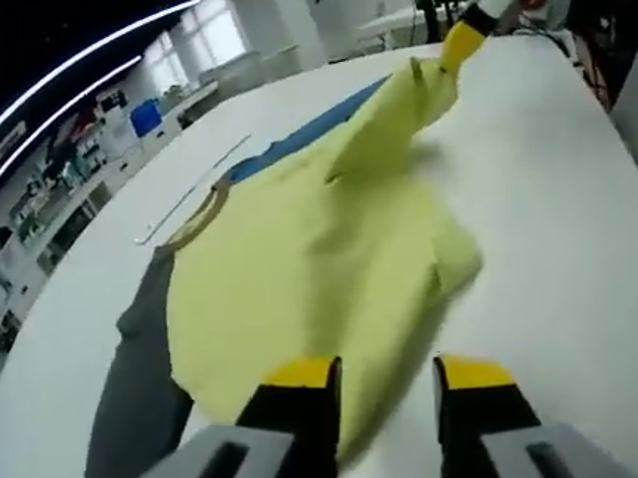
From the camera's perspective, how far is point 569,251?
0.14 metres

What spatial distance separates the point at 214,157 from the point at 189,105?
2.51 meters

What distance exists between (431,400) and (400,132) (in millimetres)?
213

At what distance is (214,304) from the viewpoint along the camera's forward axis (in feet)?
0.80

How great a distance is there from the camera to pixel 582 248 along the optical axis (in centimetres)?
13.5

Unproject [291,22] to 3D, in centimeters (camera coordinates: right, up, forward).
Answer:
(-53.2, 294.2, 355.9)

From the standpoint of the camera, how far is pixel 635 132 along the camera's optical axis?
16.6 centimetres

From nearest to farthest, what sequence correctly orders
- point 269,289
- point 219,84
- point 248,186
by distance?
1. point 269,289
2. point 248,186
3. point 219,84

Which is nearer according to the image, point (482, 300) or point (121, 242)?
point (482, 300)

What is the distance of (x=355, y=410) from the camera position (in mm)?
139

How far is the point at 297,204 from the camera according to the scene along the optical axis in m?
0.30

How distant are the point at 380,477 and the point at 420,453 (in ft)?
0.07

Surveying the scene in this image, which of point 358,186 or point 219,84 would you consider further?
point 219,84

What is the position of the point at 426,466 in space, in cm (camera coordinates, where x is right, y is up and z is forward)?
(4.0, -10.1, 10.4)

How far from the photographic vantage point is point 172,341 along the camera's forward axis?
0.23m

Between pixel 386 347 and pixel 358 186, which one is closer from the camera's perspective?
pixel 386 347

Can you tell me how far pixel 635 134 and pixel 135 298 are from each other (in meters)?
0.55

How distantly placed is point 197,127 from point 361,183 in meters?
0.92

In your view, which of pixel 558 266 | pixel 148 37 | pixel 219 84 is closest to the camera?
pixel 558 266

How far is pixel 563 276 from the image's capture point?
0.432 feet

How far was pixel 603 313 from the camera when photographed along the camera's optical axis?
10.5 cm

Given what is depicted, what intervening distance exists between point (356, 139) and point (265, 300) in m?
0.15

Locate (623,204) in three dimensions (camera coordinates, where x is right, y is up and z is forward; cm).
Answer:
(20.4, 2.2, 13.5)
